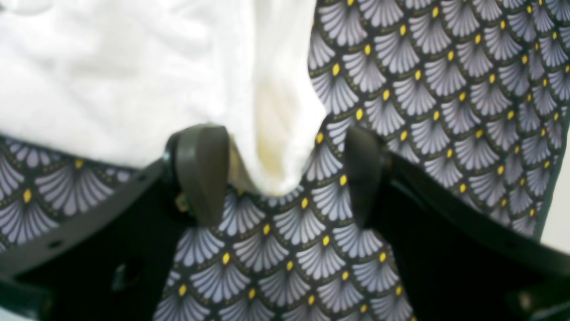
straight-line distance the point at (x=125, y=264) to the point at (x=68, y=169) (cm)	8
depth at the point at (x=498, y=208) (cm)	19
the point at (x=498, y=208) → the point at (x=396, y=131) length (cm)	11
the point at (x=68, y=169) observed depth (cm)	11
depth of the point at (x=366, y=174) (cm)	9
